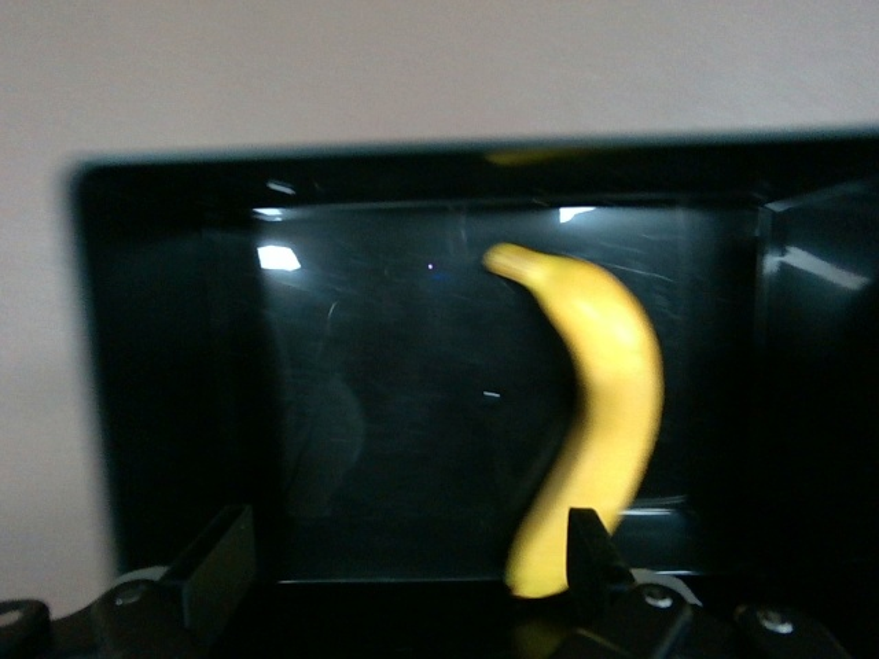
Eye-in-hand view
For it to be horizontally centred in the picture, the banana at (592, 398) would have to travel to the left.
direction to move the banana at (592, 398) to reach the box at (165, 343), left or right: left
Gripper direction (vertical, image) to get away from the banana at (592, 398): down.
